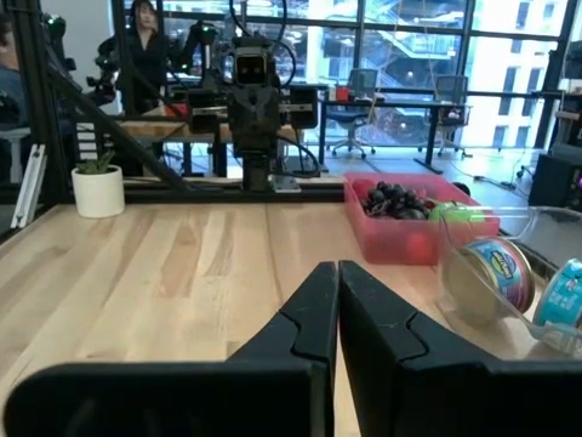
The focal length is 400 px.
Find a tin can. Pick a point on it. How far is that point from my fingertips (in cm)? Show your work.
Where the fingertips would meet: pixel (345, 283), depth ≈ 10.9 cm
Tin can: pixel (488, 266), depth ≈ 38.6 cm
Forward = object depth - fingertip depth = 38.6 - 10.9 = 27.7 cm
Right of the fingertips ≈ 16.7 cm
Down from the fingertips ≈ 3.1 cm
Distance = √(forward² + right² + down²) = √(27.7² + 16.7² + 3.1²) = 32.5 cm
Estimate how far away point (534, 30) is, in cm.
449.0
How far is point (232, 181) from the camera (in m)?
0.848
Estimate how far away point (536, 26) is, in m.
4.469
